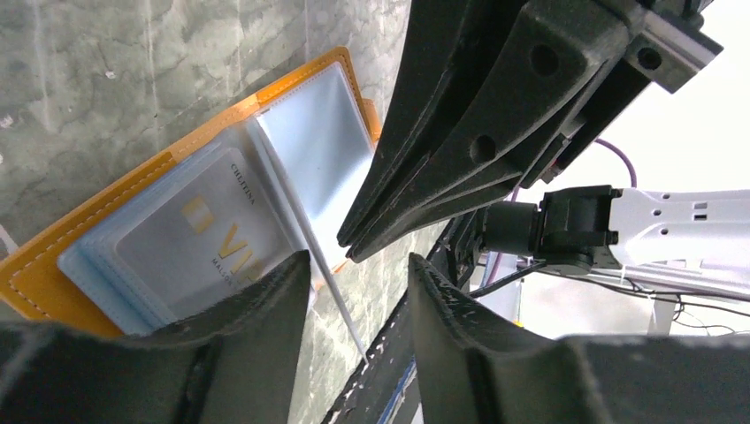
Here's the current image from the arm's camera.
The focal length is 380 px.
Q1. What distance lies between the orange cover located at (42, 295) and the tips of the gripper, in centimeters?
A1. That's about 9.6 cm.

